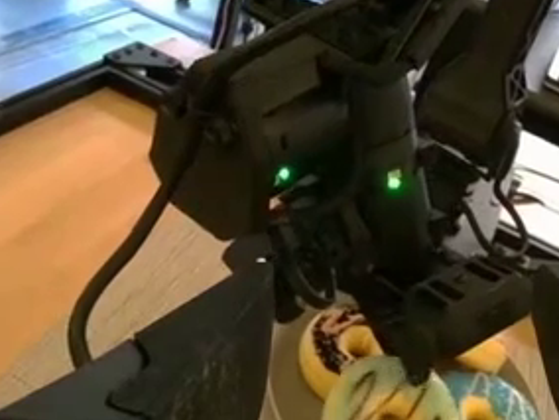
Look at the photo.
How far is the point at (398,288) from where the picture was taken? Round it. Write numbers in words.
thirty-four centimetres

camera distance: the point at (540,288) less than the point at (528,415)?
yes

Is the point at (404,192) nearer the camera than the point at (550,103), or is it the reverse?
the point at (404,192)

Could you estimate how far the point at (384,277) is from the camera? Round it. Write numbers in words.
thirty-four centimetres

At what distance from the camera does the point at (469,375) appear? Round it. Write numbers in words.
forty-four centimetres

